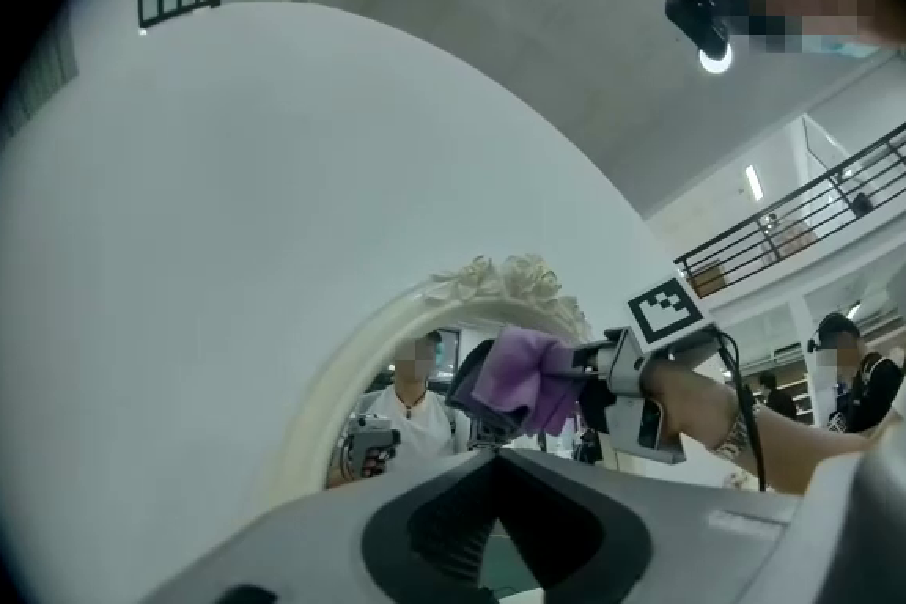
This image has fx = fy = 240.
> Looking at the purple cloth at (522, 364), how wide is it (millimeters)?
approx. 117 mm
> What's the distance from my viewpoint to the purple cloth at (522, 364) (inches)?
approx. 11.5 in
